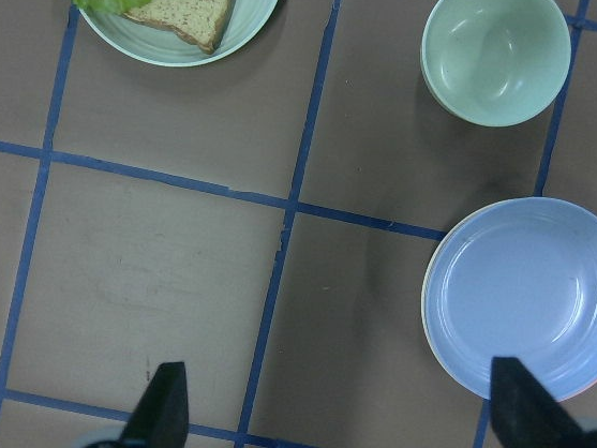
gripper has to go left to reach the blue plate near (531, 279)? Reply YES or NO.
NO
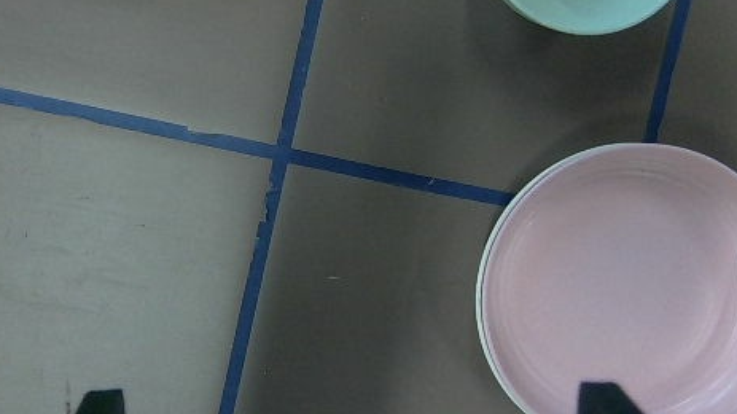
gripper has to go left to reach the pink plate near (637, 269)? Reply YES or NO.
NO
